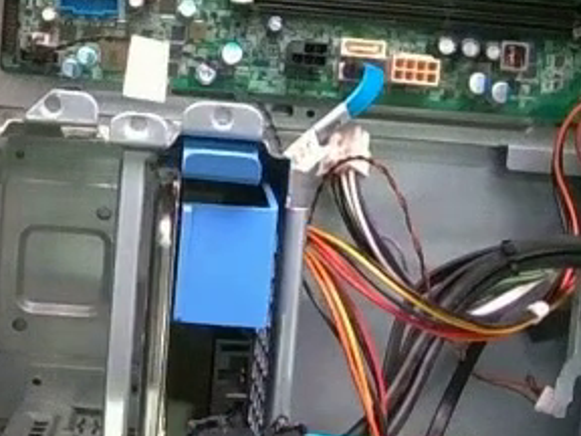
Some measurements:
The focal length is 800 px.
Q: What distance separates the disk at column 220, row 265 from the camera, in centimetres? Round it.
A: 17 cm
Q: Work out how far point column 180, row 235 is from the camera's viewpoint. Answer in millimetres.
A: 172 mm
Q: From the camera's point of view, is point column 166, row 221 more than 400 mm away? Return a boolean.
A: false
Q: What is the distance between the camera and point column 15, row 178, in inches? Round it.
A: 12 in
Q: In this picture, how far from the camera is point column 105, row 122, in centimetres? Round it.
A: 17 cm
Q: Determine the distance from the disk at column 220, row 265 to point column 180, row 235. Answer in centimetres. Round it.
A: 1 cm
